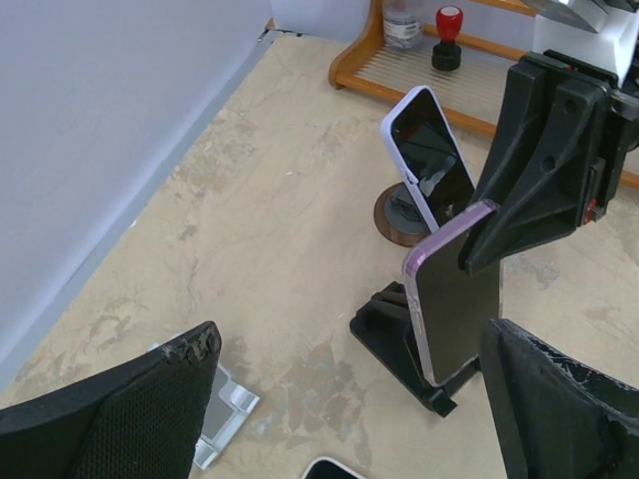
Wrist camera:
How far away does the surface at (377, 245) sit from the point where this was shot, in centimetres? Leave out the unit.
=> 50
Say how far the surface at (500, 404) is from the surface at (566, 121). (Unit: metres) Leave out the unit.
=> 0.18
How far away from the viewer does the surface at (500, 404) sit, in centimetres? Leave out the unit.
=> 13
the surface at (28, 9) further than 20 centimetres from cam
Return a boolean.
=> True
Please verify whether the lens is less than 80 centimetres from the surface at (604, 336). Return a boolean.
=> True
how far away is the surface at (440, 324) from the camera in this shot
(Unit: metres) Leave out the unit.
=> 0.30
